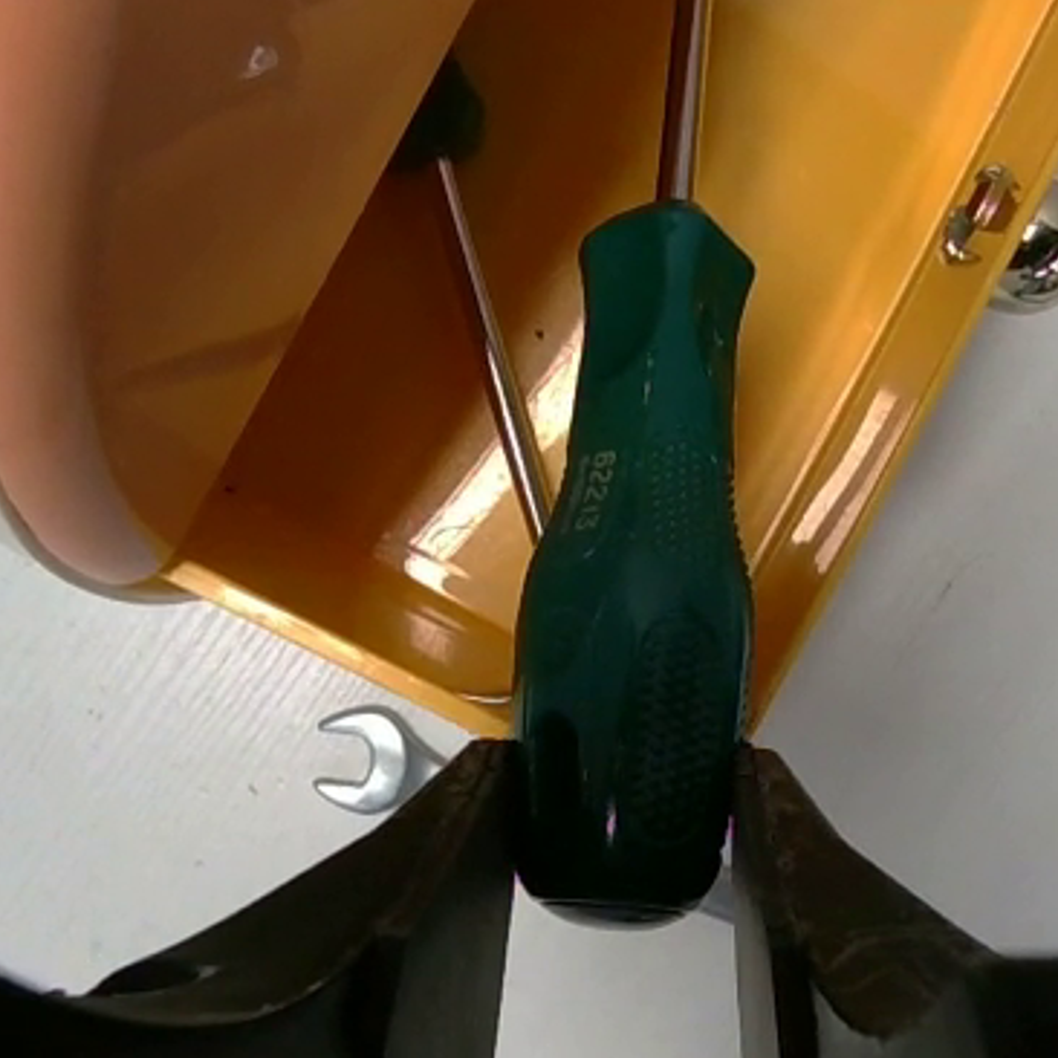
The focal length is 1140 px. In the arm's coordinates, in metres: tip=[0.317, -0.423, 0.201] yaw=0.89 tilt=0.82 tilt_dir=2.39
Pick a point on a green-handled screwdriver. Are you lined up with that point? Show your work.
Green-handled screwdriver: pixel (634, 631)
Spot straight below the gripper: (625, 768)
Offset right in the picture ~ 0.001 m
Offset up in the picture ~ 0.019 m
Picture right, in the arm's axes = (cos(yaw), sin(yaw)) = (cos(0.89), sin(0.89)) = (0.629, 0.777)
Picture up, in the arm's axes = (-sin(yaw), cos(yaw)) = (-0.777, 0.629)
Move = offset right * picture right + offset up * picture up = 0.001 * (0.629, 0.777) + 0.019 * (-0.777, 0.629) = (-0.014, 0.013) m
Target = tip + move = (0.317, -0.423) + (-0.014, 0.013) = (0.303, -0.410) m
Distance to move = sqrt((-0.014)**2 + 0.013**2) = 0.019 m
Lined up (within 0.02 m)? 0.019 < 0.02, so yes
